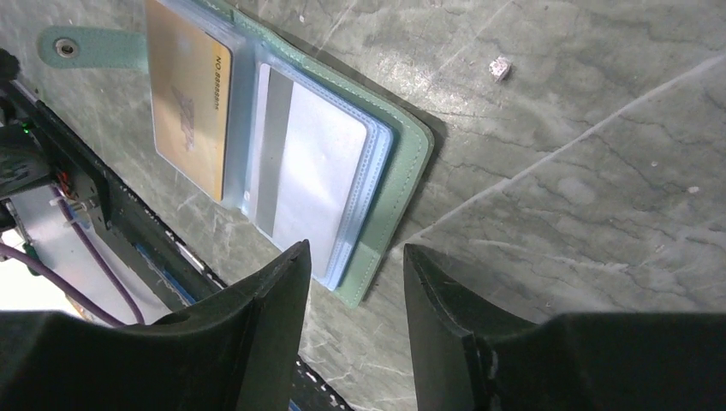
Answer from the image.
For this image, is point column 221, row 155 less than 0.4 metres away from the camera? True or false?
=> True.
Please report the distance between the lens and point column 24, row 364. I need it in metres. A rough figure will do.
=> 0.03 metres or so.
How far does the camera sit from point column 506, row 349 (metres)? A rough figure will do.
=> I'd estimate 0.04 metres.
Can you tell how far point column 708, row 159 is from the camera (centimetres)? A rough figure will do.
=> Looks like 9 centimetres.
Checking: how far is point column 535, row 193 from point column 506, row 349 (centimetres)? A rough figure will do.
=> That's roughly 8 centimetres.
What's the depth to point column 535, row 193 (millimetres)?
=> Around 113 millimetres.
